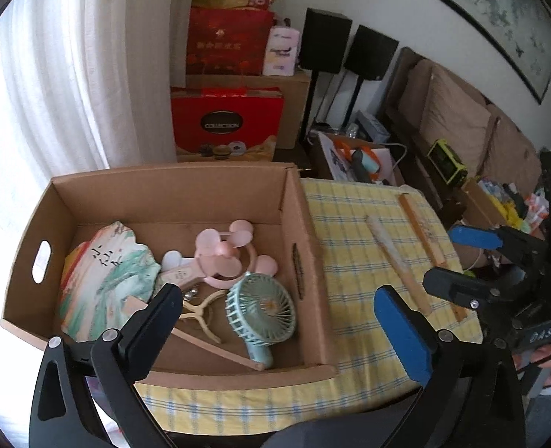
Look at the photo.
**Range to the painted hand fan at 104,275?
Options: 0.251 metres | 0.140 metres**
0.251 metres

**Given 0.2 metres, is the yellow checked table at 358,338 nearer the camera than that?
Options: Yes | No**
No

**Find the real distance, not the image one, between the painted hand fan at 104,275 and the pink mouse-ear fan at 224,256.
Options: 0.109 metres | 0.300 metres | 0.181 metres | 0.497 metres**
0.181 metres

**Which one is more in the foreground, the cardboard box at 302,219 or the sofa at 459,114?
Options: the sofa | the cardboard box**
the cardboard box

**What distance is there between the cardboard box at 302,219 and the yellow checked table at 358,338?
Options: 0.499 metres | 0.301 metres | 0.181 metres**
0.181 metres

**For this image, determine the depth of the pink mouse-ear fan at 224,256.
Options: 0.273 metres | 1.077 metres | 0.542 metres**
0.273 metres

**How far into the scene is the surface at 309,176, counting from the camera?
Options: 0.316 metres | 0.492 metres | 1.194 metres | 0.766 metres**
0.766 metres

